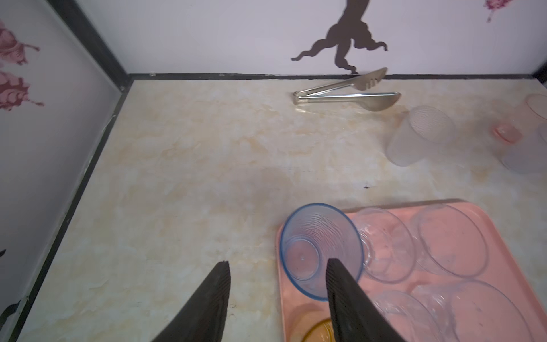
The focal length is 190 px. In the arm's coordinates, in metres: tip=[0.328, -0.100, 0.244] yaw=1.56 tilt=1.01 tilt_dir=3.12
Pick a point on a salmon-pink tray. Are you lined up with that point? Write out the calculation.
Salmon-pink tray: at (302, 311)
Spot straight below the gripper: (272, 281)
Error right in the picture ~ 0.043 m
Error up in the picture ~ -0.036 m
Picture right, in the arm's axes = (cos(yaw), sin(yaw)) = (cos(1.56), sin(1.56)) = (0.011, 1.000)
Picture up, in the arm's axes = (-sin(yaw), cos(yaw)) = (-1.000, 0.011)
Move = error right * picture right + error up * picture up = 0.043 * (0.011, 1.000) + (-0.036) * (-1.000, 0.011) = (0.036, 0.043) m
Target = tip + move = (0.328, -0.100) + (0.036, 0.043) = (0.364, -0.057) m
Distance to move = sqrt(0.036**2 + 0.043**2) = 0.056 m
Lined up (within 0.02 m)? 0.056 >= 0.02, so no
